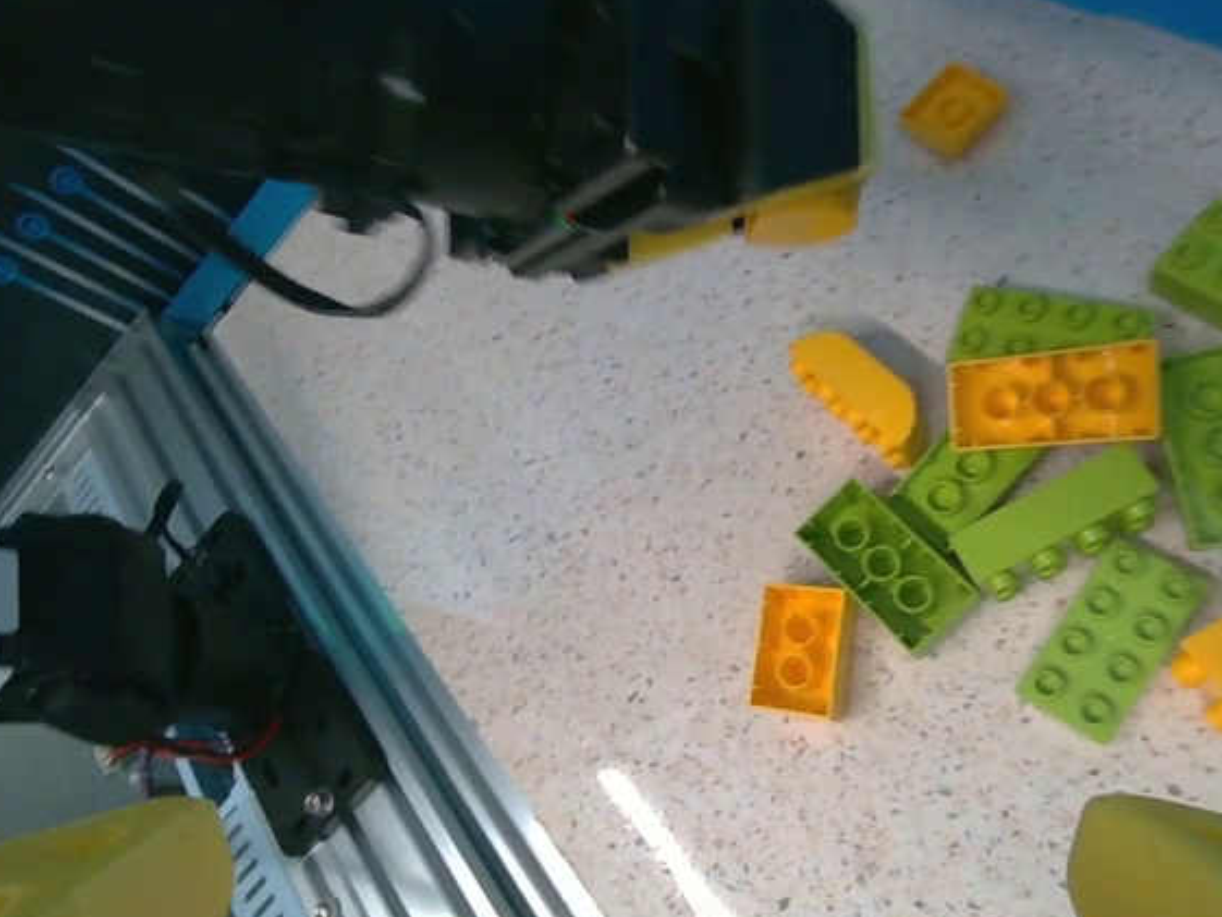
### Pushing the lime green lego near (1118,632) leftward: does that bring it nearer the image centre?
Yes

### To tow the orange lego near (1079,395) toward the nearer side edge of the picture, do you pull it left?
No

